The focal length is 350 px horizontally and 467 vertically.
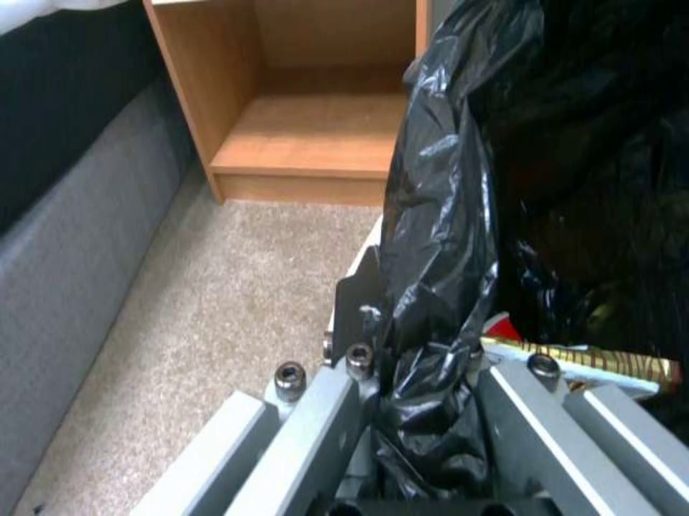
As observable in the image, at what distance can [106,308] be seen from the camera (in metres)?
0.511

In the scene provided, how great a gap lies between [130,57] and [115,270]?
0.803 feet

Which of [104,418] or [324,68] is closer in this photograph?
[104,418]

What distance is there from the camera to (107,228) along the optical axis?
0.504 m

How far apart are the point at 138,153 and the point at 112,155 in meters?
0.055

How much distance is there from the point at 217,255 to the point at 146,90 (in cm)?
23.6

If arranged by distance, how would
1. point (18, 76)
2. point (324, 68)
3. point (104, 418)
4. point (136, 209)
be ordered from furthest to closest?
point (324, 68) > point (136, 209) > point (104, 418) > point (18, 76)

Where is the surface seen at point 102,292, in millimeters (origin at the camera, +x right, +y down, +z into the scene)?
(-350, 31, 500)

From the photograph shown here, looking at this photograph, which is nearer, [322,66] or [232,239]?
[232,239]

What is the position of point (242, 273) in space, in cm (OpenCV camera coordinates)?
(-16.0, 1.2, 55.5)

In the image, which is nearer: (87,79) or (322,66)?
(87,79)

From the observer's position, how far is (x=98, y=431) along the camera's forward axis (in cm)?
43.8

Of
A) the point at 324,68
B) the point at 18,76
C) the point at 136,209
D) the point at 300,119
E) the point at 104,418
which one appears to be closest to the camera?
the point at 18,76

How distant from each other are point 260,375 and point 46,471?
10.50 inches

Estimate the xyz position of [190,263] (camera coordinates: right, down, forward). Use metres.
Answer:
(-0.256, 0.000, 0.581)

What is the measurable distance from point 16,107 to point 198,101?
245mm

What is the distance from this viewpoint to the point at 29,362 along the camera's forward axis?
401 mm

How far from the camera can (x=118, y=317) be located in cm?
53.7

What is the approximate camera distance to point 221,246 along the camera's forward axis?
0.594 metres

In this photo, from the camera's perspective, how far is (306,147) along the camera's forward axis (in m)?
0.622

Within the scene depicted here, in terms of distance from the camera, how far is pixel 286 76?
76.8 cm

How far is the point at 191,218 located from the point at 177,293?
140 millimetres

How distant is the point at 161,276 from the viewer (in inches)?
22.52
